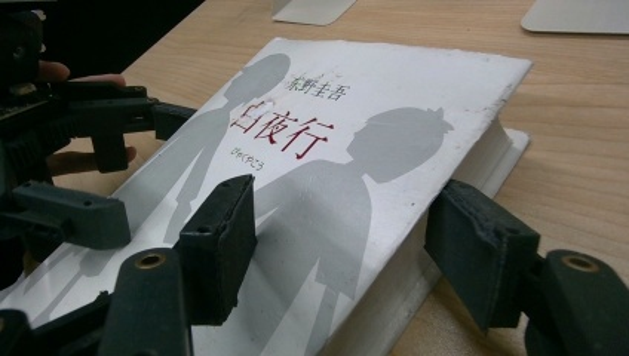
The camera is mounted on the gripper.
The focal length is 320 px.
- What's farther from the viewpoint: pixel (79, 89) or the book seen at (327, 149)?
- Pixel (79, 89)
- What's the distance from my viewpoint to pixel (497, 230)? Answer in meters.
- 0.06 metres
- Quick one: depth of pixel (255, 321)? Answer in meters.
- 0.08 metres
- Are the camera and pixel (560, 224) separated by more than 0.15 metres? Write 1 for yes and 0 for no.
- 0
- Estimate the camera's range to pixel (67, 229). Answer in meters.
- 0.12 metres
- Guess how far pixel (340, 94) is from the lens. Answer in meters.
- 0.13 metres
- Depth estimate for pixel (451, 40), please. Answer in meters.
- 0.19 metres
